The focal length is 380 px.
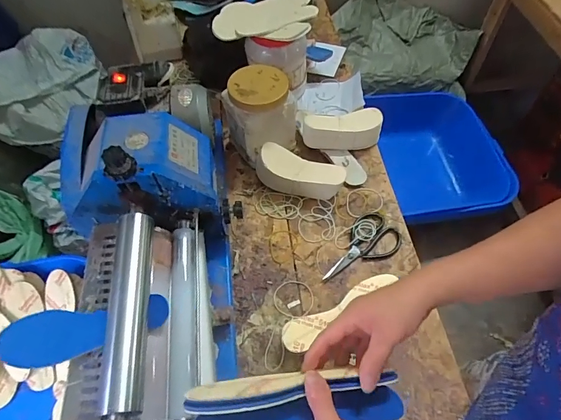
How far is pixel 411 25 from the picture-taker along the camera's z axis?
158.2 cm

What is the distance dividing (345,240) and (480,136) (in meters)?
1.18

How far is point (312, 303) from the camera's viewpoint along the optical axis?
2.215 feet

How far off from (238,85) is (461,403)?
0.67 m

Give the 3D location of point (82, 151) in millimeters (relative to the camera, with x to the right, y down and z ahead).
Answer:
(-353, -104, 674)

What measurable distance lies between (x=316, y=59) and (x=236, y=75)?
332 millimetres

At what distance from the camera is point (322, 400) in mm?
362

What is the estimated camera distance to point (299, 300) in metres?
0.68

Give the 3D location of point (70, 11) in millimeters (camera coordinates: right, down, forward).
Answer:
(-780, -738, 1402)

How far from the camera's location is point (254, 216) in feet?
2.56

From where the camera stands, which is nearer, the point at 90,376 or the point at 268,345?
the point at 90,376

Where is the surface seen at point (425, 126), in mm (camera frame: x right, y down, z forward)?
(622, -357, 1618)

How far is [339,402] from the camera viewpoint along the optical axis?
395 mm

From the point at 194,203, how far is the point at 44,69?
1106mm

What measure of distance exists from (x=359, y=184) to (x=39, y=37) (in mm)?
1305

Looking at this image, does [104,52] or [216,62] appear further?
[104,52]

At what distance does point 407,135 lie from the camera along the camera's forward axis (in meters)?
1.62

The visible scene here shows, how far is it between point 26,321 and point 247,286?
340 millimetres

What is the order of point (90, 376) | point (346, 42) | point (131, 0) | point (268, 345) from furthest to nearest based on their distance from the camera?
point (346, 42) → point (131, 0) → point (268, 345) → point (90, 376)

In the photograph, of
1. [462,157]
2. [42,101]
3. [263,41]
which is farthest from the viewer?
[462,157]

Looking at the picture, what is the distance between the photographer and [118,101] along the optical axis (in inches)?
26.06

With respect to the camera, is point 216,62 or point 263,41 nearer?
point 263,41

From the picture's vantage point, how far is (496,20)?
1.44 meters
